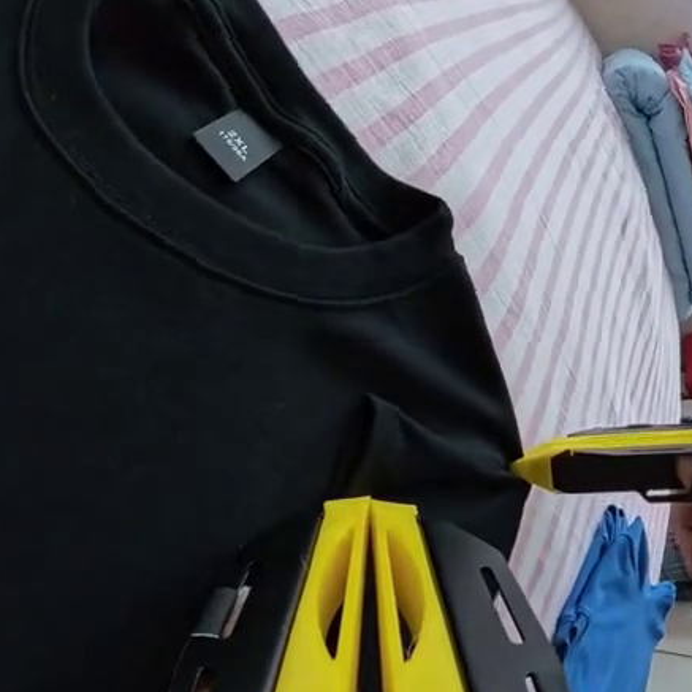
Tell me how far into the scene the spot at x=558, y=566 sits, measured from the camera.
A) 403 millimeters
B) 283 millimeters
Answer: B
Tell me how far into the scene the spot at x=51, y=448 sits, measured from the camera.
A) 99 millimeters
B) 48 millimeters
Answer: A
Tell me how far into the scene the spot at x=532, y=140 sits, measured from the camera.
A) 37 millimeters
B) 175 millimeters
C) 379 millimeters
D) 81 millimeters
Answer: C
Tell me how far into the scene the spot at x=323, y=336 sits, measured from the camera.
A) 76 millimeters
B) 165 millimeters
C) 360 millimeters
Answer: B
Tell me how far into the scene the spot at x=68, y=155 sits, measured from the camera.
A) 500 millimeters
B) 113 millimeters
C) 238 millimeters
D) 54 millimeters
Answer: B
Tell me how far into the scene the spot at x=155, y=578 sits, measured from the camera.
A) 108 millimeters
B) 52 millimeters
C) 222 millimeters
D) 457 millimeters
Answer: A
